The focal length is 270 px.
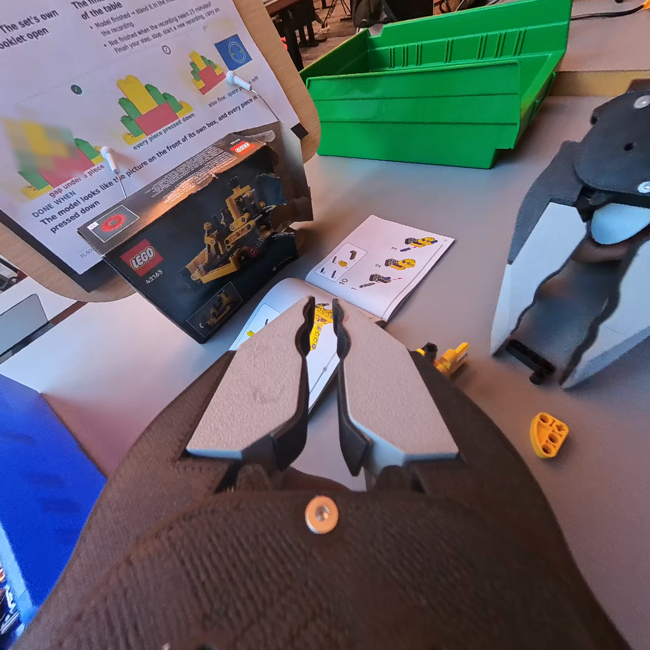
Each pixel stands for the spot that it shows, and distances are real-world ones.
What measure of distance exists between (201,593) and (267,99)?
38.9 centimetres

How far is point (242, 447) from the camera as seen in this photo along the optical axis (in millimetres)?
65

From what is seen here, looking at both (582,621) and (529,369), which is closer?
(582,621)

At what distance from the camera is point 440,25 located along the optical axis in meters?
0.396

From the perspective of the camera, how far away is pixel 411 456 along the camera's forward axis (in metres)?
0.063

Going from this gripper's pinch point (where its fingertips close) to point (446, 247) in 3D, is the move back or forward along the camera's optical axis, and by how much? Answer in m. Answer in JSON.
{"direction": "forward", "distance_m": 0.116}

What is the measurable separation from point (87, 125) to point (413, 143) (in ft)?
1.117

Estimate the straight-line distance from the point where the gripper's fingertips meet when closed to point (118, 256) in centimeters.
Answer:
13.4

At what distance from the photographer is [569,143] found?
0.157 m

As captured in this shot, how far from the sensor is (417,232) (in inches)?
11.48

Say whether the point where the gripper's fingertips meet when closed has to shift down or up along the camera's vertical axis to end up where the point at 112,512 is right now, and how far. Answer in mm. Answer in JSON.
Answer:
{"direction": "down", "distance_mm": 52}

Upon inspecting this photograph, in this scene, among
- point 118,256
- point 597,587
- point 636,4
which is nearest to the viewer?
point 597,587

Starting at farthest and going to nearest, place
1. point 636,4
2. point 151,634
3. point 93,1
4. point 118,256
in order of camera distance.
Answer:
point 636,4, point 93,1, point 118,256, point 151,634

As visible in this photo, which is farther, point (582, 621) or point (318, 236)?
point (318, 236)

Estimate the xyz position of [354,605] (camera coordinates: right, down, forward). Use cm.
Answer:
(0.4, 4.1, 4.0)

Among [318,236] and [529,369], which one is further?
[318,236]

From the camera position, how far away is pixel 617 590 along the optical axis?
126 mm

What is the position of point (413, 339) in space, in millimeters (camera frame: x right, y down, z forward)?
(72, 11, 223)

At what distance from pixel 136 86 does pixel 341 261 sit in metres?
0.234

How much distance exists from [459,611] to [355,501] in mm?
20

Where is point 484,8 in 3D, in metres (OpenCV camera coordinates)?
(0.214, -0.422, 0.364)

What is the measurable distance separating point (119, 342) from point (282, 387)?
0.301m

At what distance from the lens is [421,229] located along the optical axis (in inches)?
11.61

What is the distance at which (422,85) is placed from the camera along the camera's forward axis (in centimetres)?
29.4

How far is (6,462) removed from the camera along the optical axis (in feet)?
0.455

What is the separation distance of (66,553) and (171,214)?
184 mm

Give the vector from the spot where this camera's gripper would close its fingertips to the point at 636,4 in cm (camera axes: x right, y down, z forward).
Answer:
(51.3, -51.2, 29.6)
